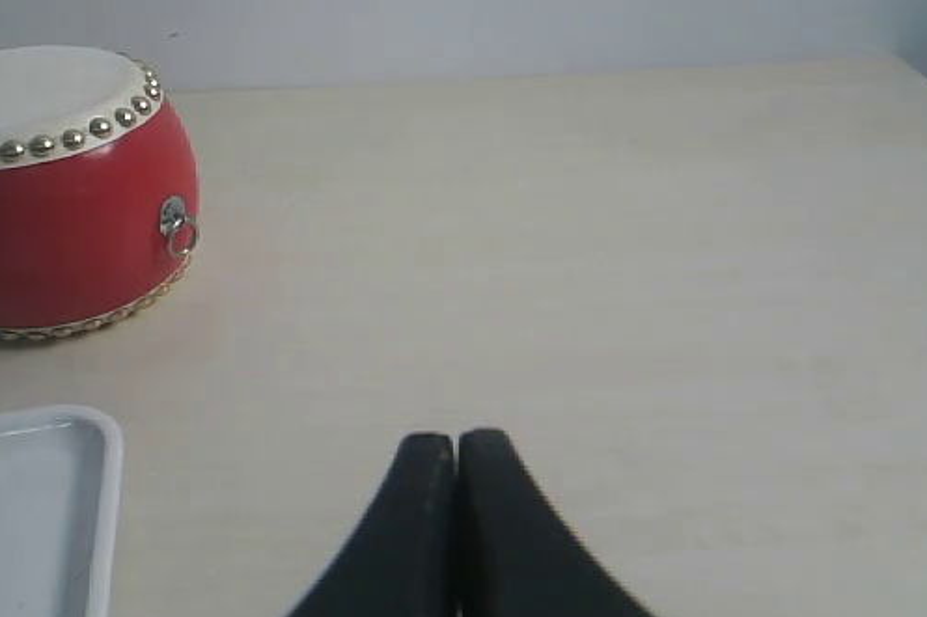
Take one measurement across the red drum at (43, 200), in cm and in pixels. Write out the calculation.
Physical span ≈ 14.2 cm
Edge pixels: (3, 51), (78, 330)
Apparent span = √((78 − 3)² + (330 − 51)²) = 289 px
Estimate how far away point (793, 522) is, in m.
0.342
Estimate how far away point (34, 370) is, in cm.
41.7
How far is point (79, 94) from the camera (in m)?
0.412
